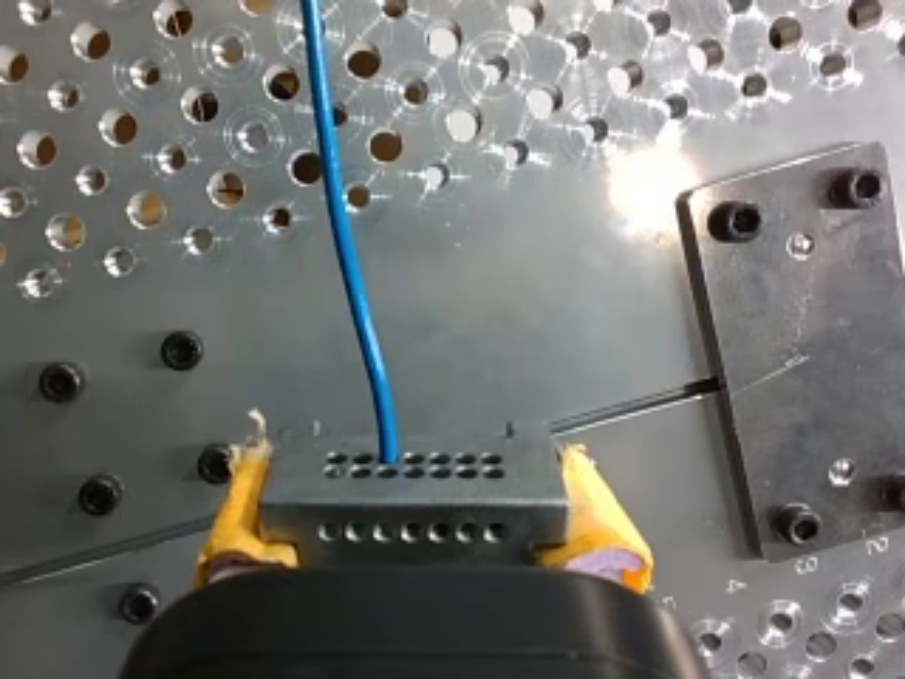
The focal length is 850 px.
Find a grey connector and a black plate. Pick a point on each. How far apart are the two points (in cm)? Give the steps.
Grey connector: pixel (419, 519), depth ≈ 11.4 cm
Black plate: pixel (810, 346), depth ≈ 21.6 cm
Gap across the image ≈ 10.4 cm
Depth gap = 21.6 − 11.4 = 10.2 cm
Straight-line distance = √(gap across the image² + depth gap²) = √(10.4² + 10.2²) = 14.6 cm
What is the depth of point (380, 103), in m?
0.205
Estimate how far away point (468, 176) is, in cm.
20.9
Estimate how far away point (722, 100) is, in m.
0.209
